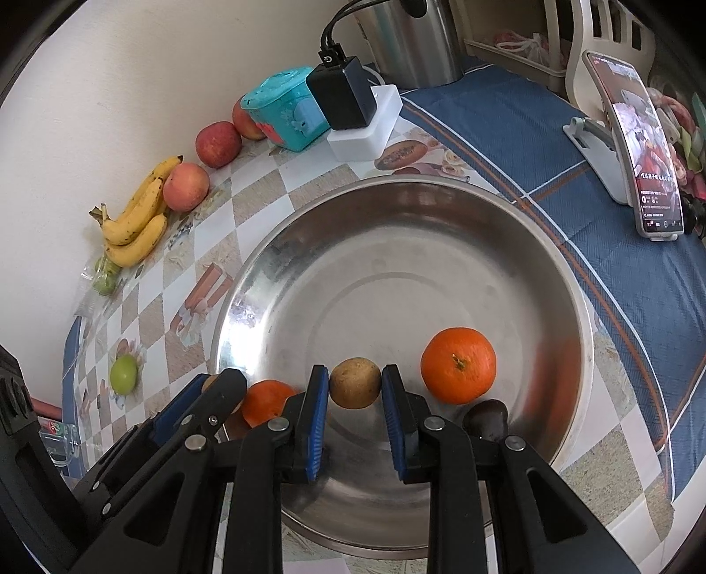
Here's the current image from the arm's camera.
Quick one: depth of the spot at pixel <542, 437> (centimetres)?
10.0 cm from the camera.
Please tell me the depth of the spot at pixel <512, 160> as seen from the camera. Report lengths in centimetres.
Estimated at 17.9 cm.
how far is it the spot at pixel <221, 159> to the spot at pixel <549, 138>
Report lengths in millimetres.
Straight line: 415 mm.
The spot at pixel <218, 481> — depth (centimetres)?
Roughly 6.2 cm.
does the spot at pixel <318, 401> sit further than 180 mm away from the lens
No
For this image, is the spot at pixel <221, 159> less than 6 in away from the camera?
No
